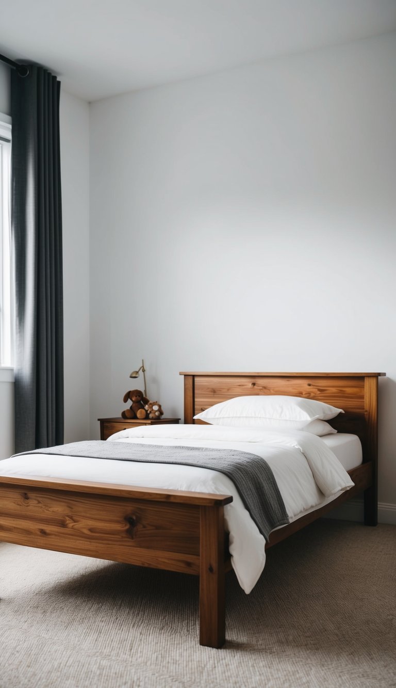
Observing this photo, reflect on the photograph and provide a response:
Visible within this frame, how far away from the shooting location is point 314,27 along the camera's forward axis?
348cm

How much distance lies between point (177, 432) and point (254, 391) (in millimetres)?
827

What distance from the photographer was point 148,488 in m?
2.05

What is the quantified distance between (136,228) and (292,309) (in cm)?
137

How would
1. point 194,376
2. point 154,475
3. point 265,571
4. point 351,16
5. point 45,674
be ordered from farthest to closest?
point 194,376
point 351,16
point 265,571
point 154,475
point 45,674

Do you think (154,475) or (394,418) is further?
(394,418)

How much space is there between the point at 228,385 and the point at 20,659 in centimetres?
230

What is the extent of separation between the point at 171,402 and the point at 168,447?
160cm

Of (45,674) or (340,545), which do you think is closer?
(45,674)

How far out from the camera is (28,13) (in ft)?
10.9

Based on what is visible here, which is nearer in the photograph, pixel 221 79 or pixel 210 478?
pixel 210 478

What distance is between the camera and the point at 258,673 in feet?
5.65

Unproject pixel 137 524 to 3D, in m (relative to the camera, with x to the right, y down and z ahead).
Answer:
(-0.20, 0.61, 2.03)

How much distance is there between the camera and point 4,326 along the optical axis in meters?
3.81

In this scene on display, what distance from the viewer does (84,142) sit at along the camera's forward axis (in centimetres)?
453

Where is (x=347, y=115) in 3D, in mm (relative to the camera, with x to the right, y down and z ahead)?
(911, -1395, 3652)

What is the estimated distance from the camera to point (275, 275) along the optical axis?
151 inches

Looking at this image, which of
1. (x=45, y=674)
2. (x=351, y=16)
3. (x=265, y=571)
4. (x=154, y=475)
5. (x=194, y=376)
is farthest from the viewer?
(x=194, y=376)

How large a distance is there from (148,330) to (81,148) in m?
1.47

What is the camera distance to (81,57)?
3830 millimetres

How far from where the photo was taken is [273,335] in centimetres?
385

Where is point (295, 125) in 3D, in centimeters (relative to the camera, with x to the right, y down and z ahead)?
(62, -139, 381)

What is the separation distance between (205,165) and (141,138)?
1.99ft
